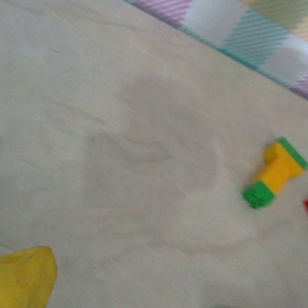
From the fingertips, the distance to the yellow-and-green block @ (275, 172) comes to 12.4in.
